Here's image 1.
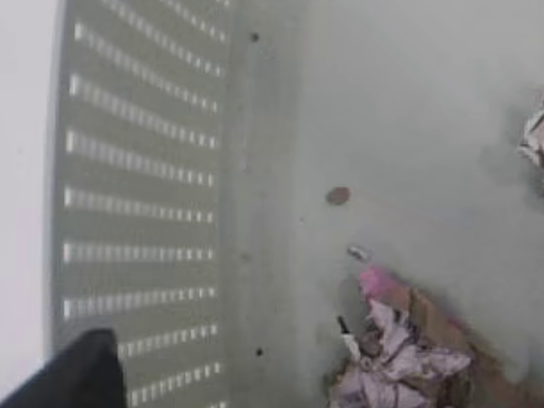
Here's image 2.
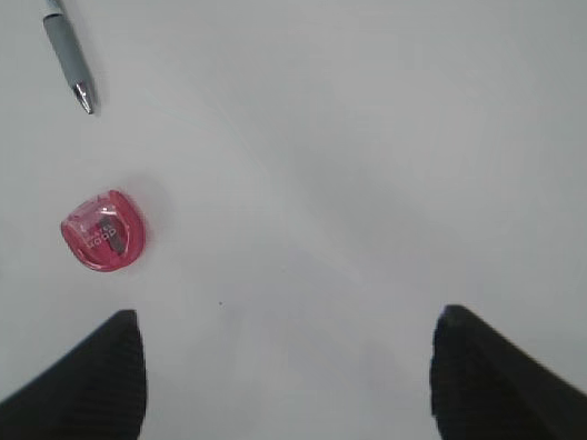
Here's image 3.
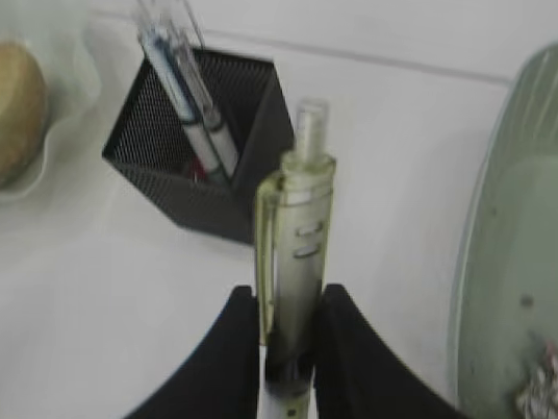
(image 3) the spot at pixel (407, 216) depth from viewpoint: 33.1 cm.
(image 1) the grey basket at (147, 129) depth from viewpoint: 21.3 cm.
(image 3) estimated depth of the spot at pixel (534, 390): 27.0 cm.
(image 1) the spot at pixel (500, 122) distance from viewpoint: 24.7 cm.
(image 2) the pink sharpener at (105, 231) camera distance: 29.1 cm.
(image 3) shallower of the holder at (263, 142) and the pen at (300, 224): The pen.
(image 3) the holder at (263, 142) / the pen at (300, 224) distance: 17.8 cm.
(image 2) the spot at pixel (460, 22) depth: 29.3 cm.
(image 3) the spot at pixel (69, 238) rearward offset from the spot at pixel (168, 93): 8.8 cm.
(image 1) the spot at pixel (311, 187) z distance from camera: 25.5 cm.
